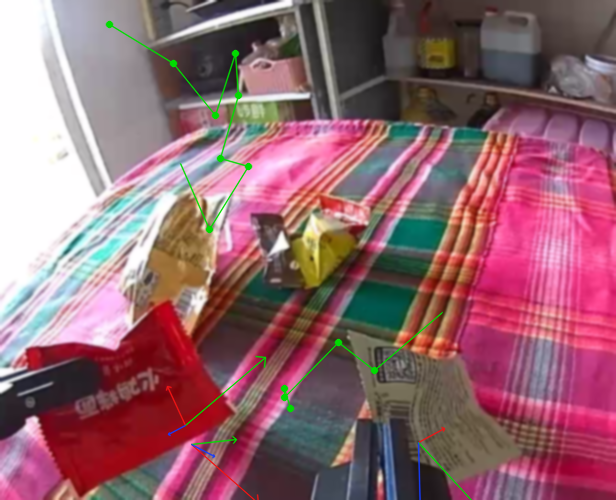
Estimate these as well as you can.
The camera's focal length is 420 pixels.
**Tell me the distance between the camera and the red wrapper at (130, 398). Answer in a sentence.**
The distance between the lens and the red wrapper at (130, 398) is 180 mm.

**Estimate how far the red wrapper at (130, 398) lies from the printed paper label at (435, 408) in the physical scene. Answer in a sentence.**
Taking depth into account, the printed paper label at (435, 408) and the red wrapper at (130, 398) are 139 mm apart.

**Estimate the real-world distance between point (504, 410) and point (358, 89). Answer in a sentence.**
The Euclidean distance from point (504, 410) to point (358, 89) measures 1112 mm.

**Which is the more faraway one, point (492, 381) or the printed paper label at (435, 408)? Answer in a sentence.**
Comparing point (492, 381) with the printed paper label at (435, 408), the object at greater depth is point (492, 381).

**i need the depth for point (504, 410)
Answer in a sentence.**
Point (504, 410) sits 164 mm from the camera.

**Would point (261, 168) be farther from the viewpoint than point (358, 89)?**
no

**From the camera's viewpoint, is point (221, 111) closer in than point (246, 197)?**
no

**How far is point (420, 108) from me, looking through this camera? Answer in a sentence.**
Point (420, 108) appears at a camera distance of 1266 mm.

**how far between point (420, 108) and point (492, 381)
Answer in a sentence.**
The distance from point (420, 108) to point (492, 381) is 1235 mm.

